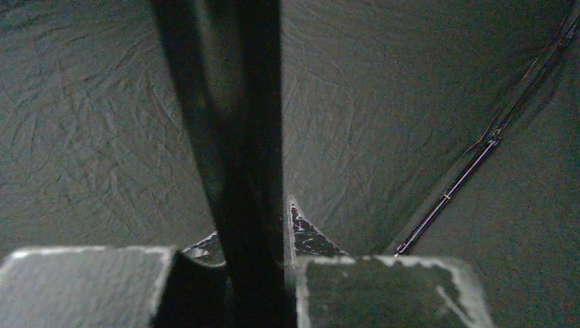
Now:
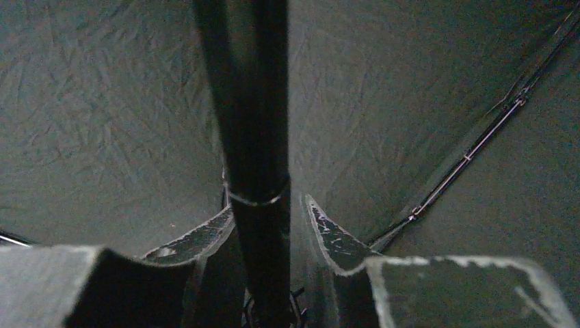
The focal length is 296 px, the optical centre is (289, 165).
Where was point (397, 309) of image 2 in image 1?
on the gripper
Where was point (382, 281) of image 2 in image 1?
on the gripper
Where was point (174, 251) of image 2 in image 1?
on the gripper
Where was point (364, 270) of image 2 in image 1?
on the gripper
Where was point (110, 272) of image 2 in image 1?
on the gripper
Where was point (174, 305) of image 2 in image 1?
on the gripper
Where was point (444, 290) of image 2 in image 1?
on the gripper
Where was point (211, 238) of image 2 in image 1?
on the gripper
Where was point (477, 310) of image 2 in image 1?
on the gripper
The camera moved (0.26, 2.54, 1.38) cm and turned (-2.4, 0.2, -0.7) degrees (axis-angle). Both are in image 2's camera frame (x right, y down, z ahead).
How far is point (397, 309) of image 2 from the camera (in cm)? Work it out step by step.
Same point in image 1: it moves with the camera, so can't triangulate
Depth by eye ≈ 3.1 cm
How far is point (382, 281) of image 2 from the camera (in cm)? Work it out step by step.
Same point in image 1: it moves with the camera, so can't triangulate
Depth by eye ≈ 3.2 cm
